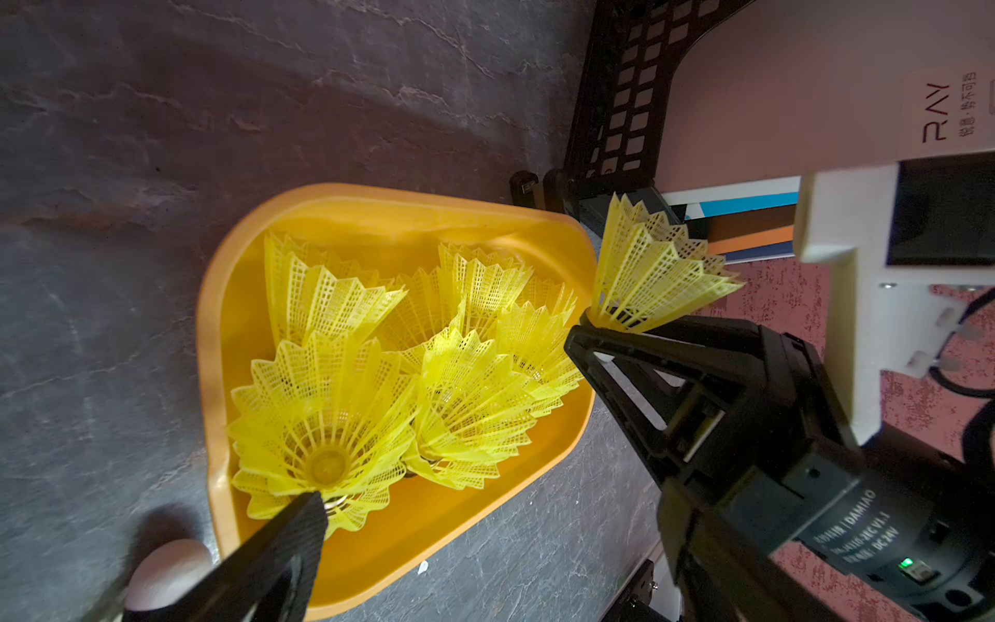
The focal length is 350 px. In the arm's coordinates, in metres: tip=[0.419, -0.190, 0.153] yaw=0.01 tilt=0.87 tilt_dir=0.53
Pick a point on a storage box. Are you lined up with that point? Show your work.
Storage box: at (216, 334)
Spot straight below the gripper: (381, 435)
Gap right in the image ≈ -0.049 m
Gap up in the image ≈ 0.042 m
Image right, in the arm's axes = (cos(yaw), sin(yaw)) = (cos(0.01), sin(0.01)) = (1.000, 0.010)
Image up, in the arm's axes = (-sin(yaw), cos(yaw)) = (-0.010, 1.000)
Move = gap right · image right + gap up · image up = -0.049 · (1.000, 0.010) + 0.042 · (-0.010, 1.000) = (-0.049, 0.042) m
Target = tip + move = (0.419, -0.190) + (-0.049, 0.042) = (0.370, -0.148) m
Distance to move = √((-0.049)² + 0.042²) = 0.065 m
Lined up (within 0.02 m)? 0.065 ≥ 0.02, so no
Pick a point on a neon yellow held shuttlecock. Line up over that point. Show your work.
Neon yellow held shuttlecock: at (651, 269)
Spot straight below the gripper: (381, 435)
Gap right in the image ≈ 0.091 m
Gap up in the image ≈ 0.061 m
Image right, in the arm's axes = (cos(yaw), sin(yaw)) = (cos(0.01), sin(0.01)) = (1.000, 0.010)
Image up, in the arm's axes = (-sin(yaw), cos(yaw)) = (-0.010, 1.000)
Move = gap right · image right + gap up · image up = 0.091 · (1.000, 0.010) + 0.061 · (-0.010, 1.000) = (0.090, 0.062) m
Target = tip + move = (0.419, -0.190) + (0.090, 0.062) = (0.509, -0.128) m
Distance to move = √(0.090² + 0.062²) = 0.109 m
Lined up before the move (within 0.02 m)? 0.109 ≥ 0.02, so no
